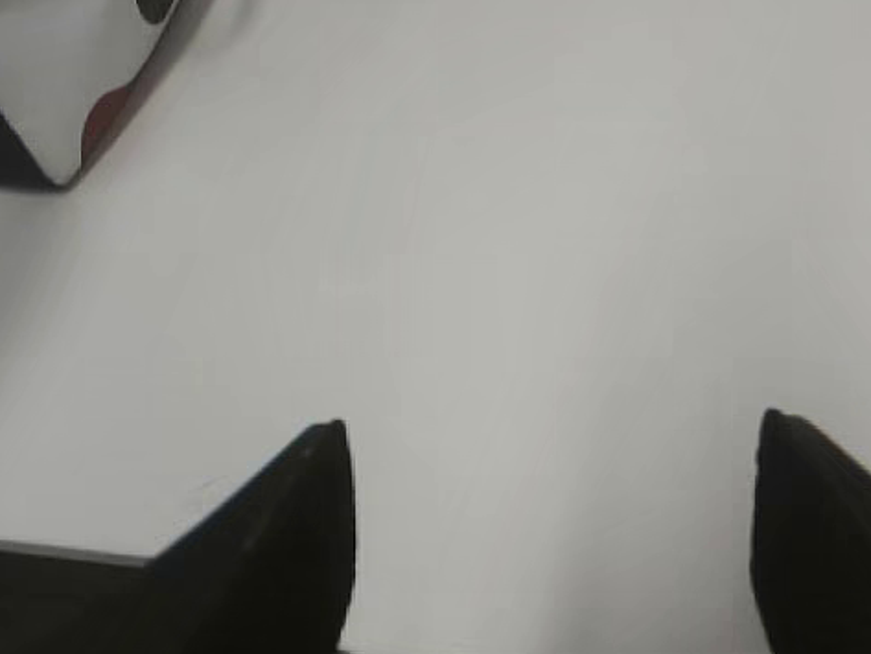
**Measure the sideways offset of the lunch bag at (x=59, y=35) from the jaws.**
Left 22.0 cm.

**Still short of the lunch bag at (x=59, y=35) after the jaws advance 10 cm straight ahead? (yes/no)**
Yes.

